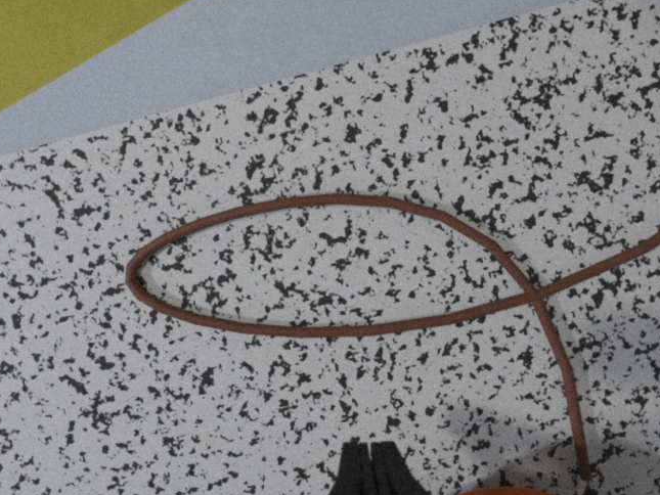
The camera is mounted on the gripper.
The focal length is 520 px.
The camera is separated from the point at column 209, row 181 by 22 centimetres.
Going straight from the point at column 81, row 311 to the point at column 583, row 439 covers 23 centimetres.
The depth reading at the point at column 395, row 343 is 23 centimetres.
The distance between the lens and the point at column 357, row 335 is 23 centimetres.
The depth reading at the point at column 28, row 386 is 23 centimetres.
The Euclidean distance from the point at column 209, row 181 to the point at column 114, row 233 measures 5 centimetres.
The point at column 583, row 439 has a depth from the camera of 23 centimetres.
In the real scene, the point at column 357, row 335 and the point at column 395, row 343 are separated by 2 centimetres, point to point.
